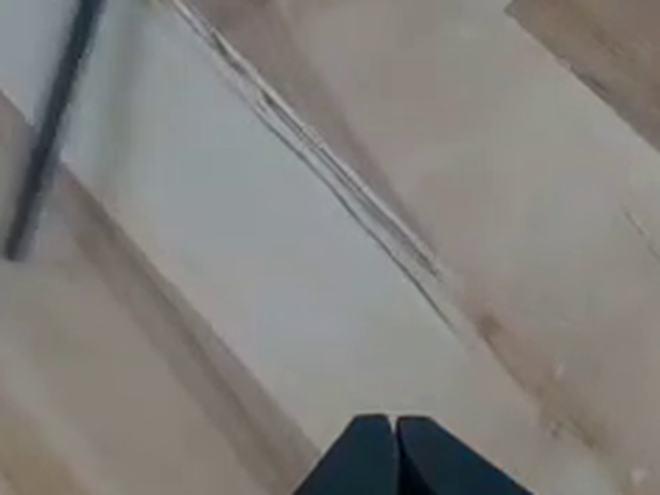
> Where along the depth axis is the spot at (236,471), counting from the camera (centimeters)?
18.1
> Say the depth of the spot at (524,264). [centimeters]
17.6
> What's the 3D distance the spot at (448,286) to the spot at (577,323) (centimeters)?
2.5
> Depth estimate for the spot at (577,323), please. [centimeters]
17.2
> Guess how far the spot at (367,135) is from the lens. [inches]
7.3
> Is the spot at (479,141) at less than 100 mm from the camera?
Nope.
